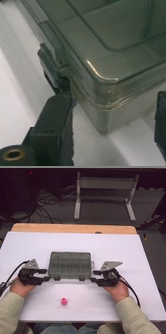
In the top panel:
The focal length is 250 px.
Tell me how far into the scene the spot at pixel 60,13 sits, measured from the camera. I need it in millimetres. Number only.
120

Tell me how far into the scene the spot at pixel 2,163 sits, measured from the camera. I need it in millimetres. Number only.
63

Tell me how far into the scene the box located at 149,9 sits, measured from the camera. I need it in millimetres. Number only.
128

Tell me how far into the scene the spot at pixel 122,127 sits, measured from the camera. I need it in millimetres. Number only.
138

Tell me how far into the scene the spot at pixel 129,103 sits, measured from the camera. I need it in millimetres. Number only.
113

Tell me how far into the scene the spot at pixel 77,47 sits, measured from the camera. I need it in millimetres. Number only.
106

